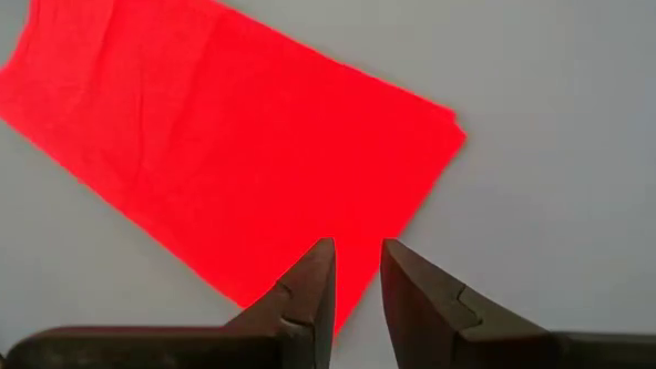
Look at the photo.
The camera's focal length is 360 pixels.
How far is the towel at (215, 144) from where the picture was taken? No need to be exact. The range from the camera to the towel at (215, 144) is 12 in.
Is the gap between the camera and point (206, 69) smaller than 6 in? No
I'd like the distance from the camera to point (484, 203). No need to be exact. Point (484, 203) lies at roughly 10 in from the camera.
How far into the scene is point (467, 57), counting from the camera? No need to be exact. The camera's distance to point (467, 57) comes out to 10 in.
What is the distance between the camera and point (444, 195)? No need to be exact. The range from the camera to point (444, 195) is 10 in.
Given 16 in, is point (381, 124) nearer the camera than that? Yes
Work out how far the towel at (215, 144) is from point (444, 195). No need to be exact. The segment joining the towel at (215, 144) and point (444, 195) has a length of 8 in.
